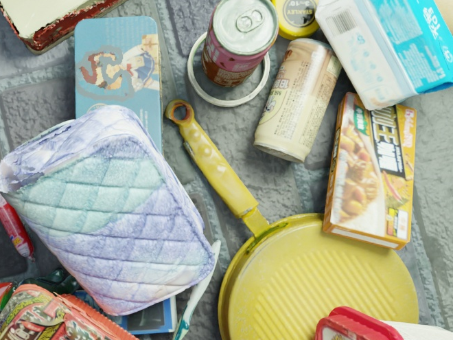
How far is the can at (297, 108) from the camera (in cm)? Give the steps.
Edge pixels: (320, 42), (276, 157)
Real size: about 12.5 cm
Apparent size = sqrt((320 - 276)^2 + (157 - 42)^2) = 123 px
Focal length: about 630 px
Distance = focal length * real size / apparent size = 630 * 12.5 / 123 = 64.0 cm
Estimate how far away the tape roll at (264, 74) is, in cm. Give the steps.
Edge pixels: (188, 56), (266, 82)
Real size: about 8.8 cm
Apparent size = sqrt((266 - 188)^2 + (82 - 56)^2) = 82 px
Distance = focal length * real size / apparent size = 630 * 8.8 / 82 = 67.6 cm
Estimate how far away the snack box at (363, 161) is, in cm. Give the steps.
Edge pixels: (397, 105), (378, 245)
Real size: about 14.0 cm
Apparent size = sqrt((397 - 378)^2 + (245 - 105)^2) = 141 px
Distance = focal length * real size / apparent size = 630 * 14.0 / 141 = 62.6 cm
